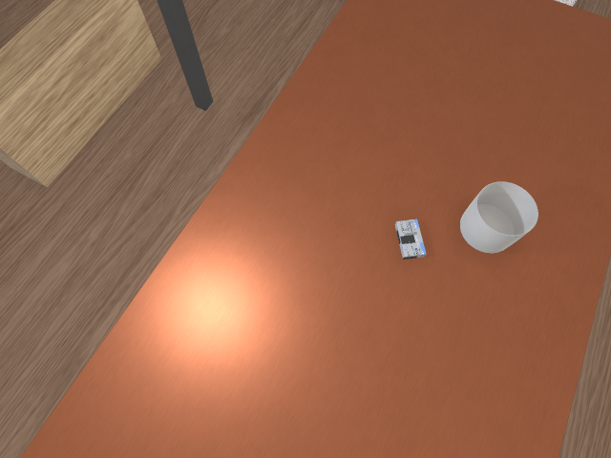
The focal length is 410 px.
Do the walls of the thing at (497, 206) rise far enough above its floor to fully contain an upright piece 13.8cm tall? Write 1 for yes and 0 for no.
0
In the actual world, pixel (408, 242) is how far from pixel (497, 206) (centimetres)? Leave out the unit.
23.6
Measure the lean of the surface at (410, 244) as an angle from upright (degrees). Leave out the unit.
90
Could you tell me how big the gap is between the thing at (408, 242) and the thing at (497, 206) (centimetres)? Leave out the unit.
9.6
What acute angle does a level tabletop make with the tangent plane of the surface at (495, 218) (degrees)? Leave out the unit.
0
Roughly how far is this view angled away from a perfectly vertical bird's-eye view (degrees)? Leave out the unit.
23
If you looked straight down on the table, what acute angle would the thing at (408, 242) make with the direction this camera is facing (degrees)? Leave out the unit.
7
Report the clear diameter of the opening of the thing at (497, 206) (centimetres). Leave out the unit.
12.0
